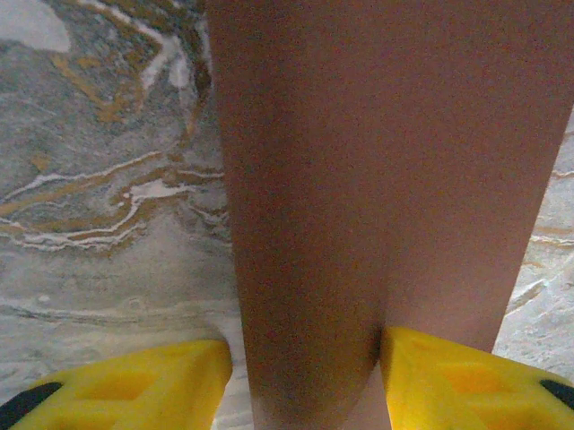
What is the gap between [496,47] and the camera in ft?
0.234

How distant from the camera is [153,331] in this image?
8.1cm

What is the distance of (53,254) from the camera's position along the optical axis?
0.067 metres

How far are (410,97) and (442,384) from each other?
0.180 feet

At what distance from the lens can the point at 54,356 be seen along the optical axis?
0.252 ft

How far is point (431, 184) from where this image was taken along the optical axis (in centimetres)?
8.1

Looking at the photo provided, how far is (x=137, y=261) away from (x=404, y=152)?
61 millimetres

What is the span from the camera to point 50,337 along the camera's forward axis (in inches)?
2.93

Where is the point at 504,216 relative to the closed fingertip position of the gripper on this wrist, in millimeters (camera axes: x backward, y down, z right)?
(-1, -35, 56)

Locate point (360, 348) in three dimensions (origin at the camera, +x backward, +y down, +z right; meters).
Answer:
(-0.096, 0.036, 0.019)

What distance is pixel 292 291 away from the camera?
8.1 centimetres

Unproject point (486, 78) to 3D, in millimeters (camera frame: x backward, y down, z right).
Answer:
(-74, -29, 41)

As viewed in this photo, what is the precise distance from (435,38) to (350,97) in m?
0.020

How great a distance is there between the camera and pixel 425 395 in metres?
0.065

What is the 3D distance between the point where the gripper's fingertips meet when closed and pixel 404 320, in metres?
0.031

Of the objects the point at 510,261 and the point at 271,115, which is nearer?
the point at 271,115

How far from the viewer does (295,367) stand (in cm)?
9.3

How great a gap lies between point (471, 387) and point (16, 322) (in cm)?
9.4

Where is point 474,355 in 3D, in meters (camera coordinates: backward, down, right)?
(-0.073, 0.029, 0.038)

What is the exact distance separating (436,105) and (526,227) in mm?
52

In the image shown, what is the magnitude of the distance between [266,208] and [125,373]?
0.045 meters

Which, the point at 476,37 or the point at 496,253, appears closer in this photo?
the point at 476,37

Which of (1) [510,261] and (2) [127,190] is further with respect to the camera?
(1) [510,261]

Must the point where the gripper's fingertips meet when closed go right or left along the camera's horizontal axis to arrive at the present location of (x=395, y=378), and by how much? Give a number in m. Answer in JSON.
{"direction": "right", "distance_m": 0.023}

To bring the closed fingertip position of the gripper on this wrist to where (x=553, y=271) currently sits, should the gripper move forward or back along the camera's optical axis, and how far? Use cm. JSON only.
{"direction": "forward", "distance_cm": 2.1}
